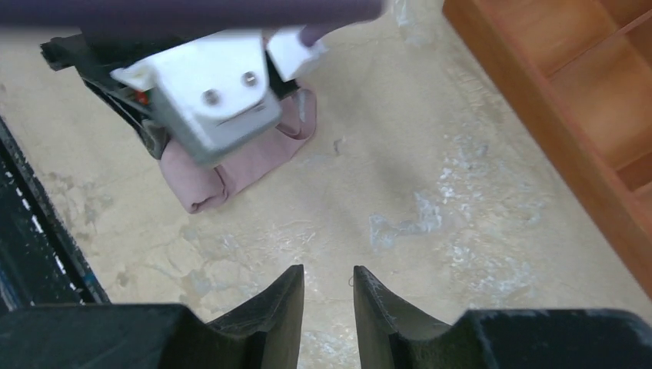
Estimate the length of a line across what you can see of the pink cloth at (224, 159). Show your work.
Real span ≈ 12.7 cm
Edges: (167, 183), (315, 124)
Span in the image = √((315 - 167)² + (183 - 124)²) = 159 px
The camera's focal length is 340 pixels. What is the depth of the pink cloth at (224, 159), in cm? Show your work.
Distance = focal length × real span / span in the image = 340 × 12.7 / 159 = 27.2 cm
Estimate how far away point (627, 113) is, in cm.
23.2
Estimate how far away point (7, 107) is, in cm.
32.3
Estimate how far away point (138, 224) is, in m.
0.303
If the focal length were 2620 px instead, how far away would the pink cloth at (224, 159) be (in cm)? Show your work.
Distance = focal length × real span / span in the image = 2620 × 12.7 / 159 = 209.3 cm
